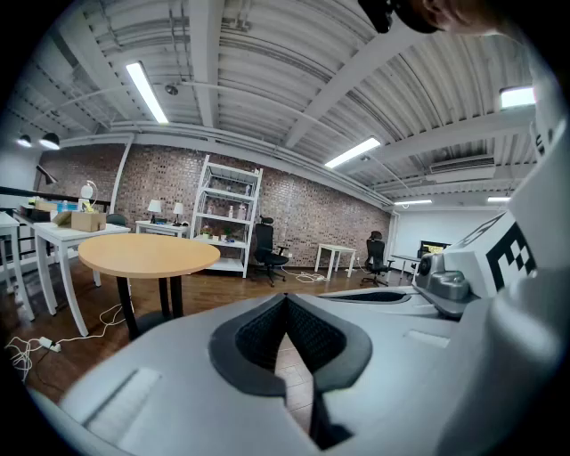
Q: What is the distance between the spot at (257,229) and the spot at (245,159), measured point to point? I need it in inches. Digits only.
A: 63.5
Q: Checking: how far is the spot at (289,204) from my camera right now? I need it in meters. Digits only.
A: 3.168
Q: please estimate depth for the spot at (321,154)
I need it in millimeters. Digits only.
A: 3065
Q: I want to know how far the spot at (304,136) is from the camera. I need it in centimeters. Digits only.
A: 250.8
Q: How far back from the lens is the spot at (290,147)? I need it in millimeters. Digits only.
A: 2558
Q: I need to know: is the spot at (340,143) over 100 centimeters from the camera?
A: yes
